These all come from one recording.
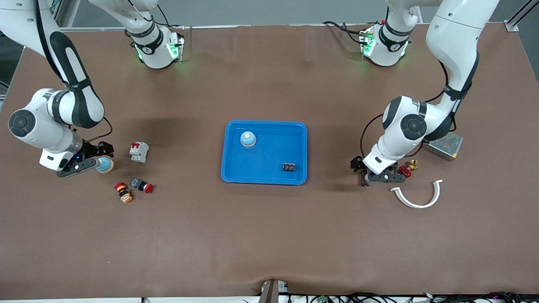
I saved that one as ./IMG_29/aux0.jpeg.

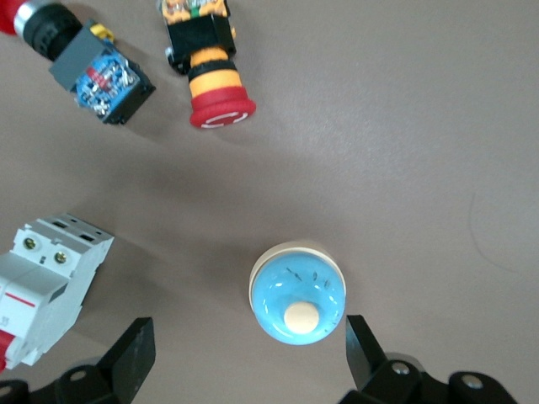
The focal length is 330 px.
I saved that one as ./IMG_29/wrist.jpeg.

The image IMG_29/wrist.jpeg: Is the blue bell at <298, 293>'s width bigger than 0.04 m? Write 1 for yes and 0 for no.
1
